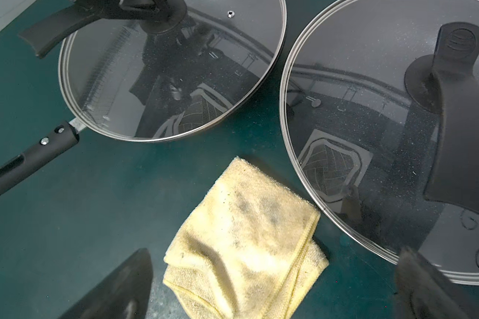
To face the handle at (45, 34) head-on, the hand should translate 22.3 cm left and 5.2 cm up.
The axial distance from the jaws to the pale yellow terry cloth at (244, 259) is 13.0 cm.
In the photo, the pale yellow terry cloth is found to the left of the gripper.
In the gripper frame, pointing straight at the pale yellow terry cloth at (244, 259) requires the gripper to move down.
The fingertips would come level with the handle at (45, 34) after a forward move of 19.2 cm.
